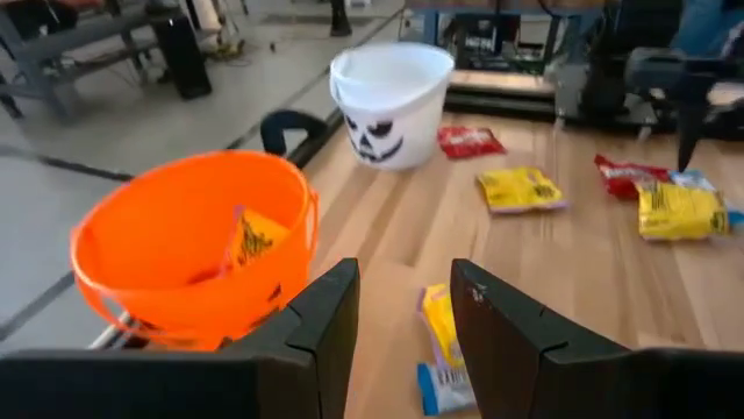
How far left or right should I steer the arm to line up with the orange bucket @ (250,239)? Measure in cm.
11.3 cm left or so.

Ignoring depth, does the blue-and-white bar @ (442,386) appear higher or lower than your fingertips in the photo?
In the photo, the blue-and-white bar @ (442,386) appears lower than the fingertips.

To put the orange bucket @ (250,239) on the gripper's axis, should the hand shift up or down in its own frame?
Move the gripper down.

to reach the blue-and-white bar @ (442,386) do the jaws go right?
Yes

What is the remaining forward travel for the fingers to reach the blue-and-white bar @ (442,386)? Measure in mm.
The blue-and-white bar @ (442,386): 97 mm.

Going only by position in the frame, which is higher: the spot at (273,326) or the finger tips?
In the frame, the finger tips appear higher than the spot at (273,326).

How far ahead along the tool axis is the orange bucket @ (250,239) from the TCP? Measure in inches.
7.4 in from the fingertips.

